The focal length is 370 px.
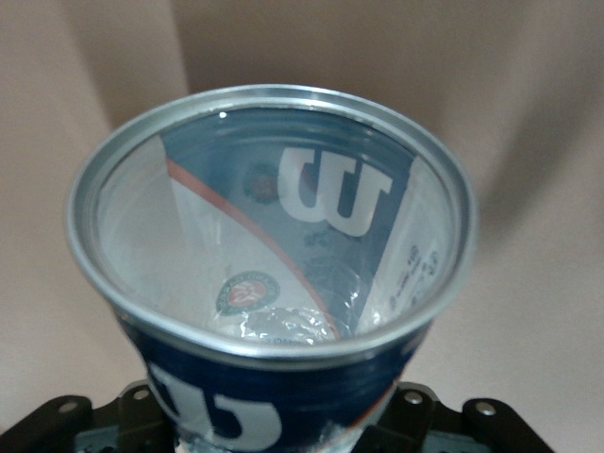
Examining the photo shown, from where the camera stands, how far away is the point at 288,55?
4.02 inches

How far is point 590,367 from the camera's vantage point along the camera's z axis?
19.0cm

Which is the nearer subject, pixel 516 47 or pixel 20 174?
pixel 516 47

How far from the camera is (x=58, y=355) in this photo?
0.804 feet

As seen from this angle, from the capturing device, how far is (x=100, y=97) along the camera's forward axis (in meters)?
0.12

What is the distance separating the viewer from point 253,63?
0.346 feet

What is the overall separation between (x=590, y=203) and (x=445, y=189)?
0.187ft

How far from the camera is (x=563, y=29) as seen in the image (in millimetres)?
90

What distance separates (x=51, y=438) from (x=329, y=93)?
11.6cm

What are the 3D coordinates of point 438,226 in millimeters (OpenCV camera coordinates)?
(40, -1, 111)

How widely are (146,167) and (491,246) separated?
0.411ft

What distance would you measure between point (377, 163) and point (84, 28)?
0.301ft

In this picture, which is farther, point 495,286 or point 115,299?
point 495,286

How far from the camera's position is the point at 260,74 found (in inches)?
4.23

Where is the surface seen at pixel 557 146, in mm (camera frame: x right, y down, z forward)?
(77, -26, 110)

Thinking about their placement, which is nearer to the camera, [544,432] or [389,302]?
[389,302]

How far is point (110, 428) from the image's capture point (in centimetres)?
10.3

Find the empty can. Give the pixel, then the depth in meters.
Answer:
(275, 256), 0.144 meters
